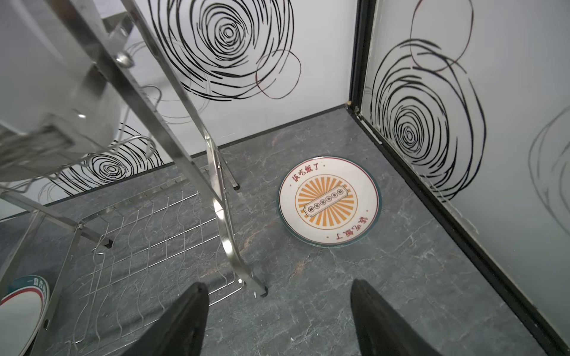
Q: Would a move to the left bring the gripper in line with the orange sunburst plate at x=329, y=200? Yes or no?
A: No.
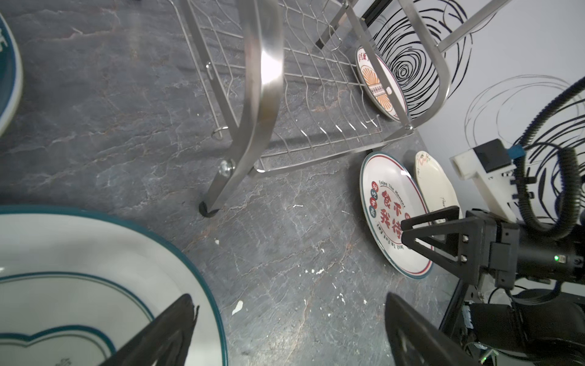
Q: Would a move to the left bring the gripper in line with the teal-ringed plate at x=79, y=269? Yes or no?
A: Yes.
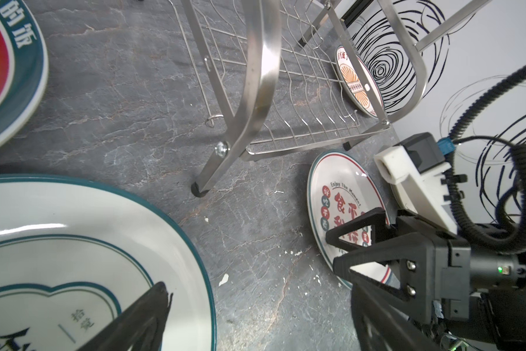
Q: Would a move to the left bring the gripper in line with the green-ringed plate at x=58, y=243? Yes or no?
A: Yes.
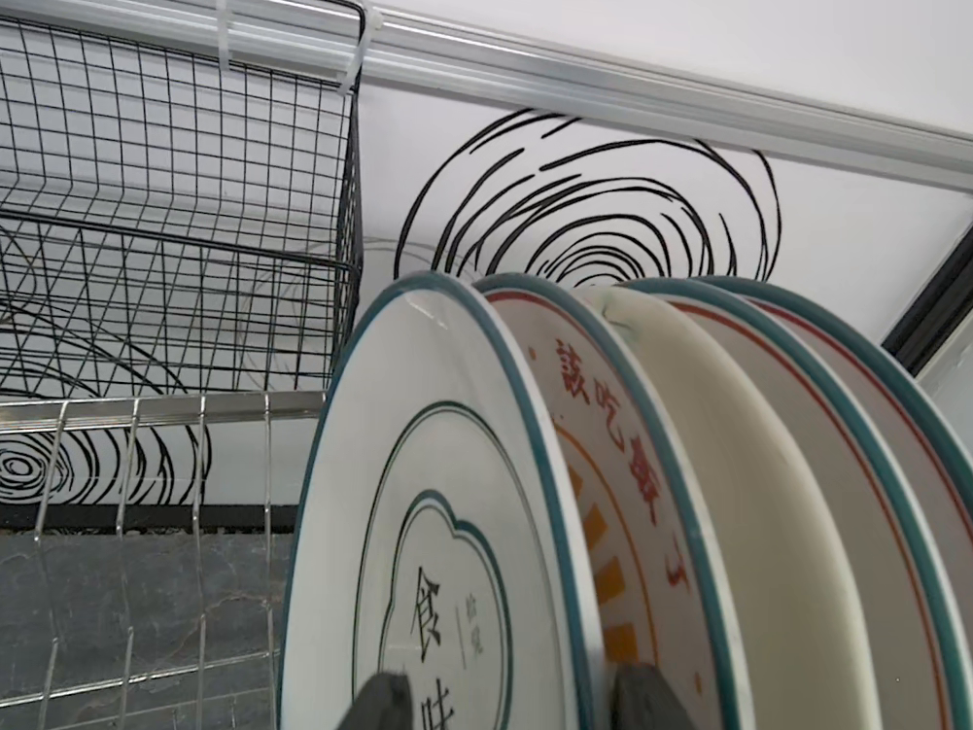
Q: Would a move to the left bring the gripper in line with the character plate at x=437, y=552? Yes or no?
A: Yes.
